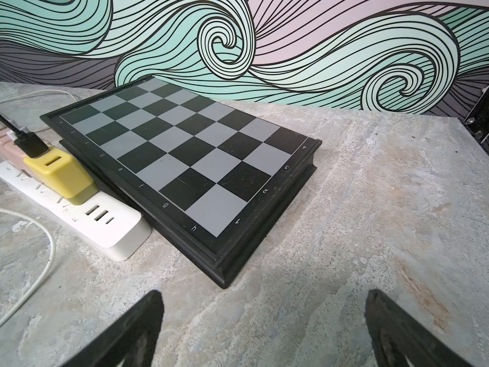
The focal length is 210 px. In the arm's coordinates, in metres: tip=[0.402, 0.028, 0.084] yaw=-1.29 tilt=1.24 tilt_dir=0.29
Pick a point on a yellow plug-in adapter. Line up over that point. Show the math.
Yellow plug-in adapter: at (56, 167)
Where the gripper would land: (263, 340)
Error right in the picture: about -0.186 m
Error up in the picture: about 0.108 m
Picture right, in the arm's axes = (cos(yaw), sin(yaw)) = (cos(-1.29), sin(-1.29)) = (0.277, -0.961)
Picture up, in the arm's axes = (-sin(yaw), cos(yaw)) = (0.961, 0.277)
Move = error right * picture right + error up * picture up = -0.186 * (0.277, -0.961) + 0.108 * (0.961, 0.277) = (0.052, 0.209) m
Target = tip + move = (0.402, 0.028) + (0.052, 0.209) = (0.454, 0.237) m
Distance to move = sqrt(0.052^2 + 0.209^2) = 0.215 m
Lined up before moving (within 0.02 m)? 0.215 >= 0.02, so no
